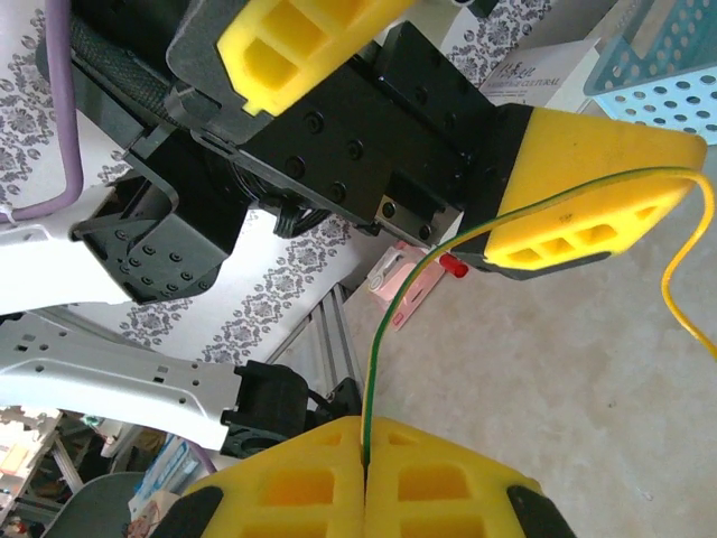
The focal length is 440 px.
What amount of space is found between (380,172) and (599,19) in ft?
2.085

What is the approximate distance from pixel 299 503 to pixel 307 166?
0.301ft

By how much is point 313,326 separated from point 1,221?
1.600 feet

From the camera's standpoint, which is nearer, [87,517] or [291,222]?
[291,222]

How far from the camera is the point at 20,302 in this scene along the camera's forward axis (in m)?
0.272

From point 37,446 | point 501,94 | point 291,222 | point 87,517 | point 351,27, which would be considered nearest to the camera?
point 351,27

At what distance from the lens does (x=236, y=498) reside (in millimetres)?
61

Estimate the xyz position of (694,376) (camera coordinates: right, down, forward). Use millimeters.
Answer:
(202, 62, 263)

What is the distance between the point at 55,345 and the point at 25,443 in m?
3.650

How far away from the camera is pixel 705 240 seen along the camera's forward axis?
0.985 feet

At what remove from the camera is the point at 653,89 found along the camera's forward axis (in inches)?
12.02

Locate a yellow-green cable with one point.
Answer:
(369, 404)

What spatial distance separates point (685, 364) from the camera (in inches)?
10.60

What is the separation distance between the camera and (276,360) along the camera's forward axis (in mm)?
748

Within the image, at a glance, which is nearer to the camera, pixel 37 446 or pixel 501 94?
pixel 501 94

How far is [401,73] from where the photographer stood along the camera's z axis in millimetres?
146

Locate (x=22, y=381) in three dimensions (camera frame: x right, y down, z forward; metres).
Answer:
(-0.255, 0.082, 0.331)

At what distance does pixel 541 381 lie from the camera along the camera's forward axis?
34.0 centimetres
